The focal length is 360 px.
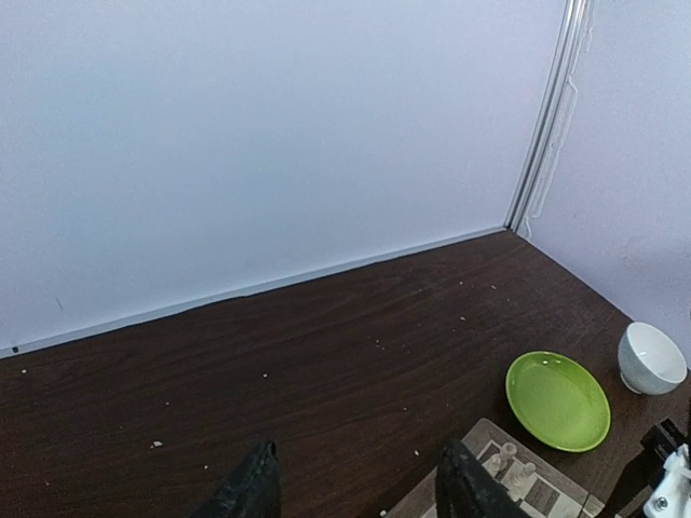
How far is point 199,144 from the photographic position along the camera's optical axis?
0.366m

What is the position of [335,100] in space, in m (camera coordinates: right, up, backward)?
(-0.025, 0.213, -0.427)

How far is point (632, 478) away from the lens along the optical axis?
0.162 meters

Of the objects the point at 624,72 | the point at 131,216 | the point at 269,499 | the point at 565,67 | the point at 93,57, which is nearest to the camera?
the point at 269,499

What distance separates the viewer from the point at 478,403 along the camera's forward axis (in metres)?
0.378

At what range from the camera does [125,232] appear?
1.208 ft

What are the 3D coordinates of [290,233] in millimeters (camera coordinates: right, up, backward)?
(-90, 50, -502)

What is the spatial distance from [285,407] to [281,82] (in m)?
0.358

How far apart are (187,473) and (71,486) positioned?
120 millimetres

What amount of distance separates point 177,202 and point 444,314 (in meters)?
0.380

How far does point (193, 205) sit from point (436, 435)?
0.375 metres

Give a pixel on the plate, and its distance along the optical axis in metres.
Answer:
(558, 399), 0.381 metres

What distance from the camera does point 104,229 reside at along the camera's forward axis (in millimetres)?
350

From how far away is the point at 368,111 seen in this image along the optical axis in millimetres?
461

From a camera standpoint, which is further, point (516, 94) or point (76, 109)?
point (516, 94)

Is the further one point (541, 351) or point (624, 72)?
point (624, 72)

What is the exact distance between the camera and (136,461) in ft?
0.871

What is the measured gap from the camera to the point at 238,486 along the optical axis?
0.067 meters
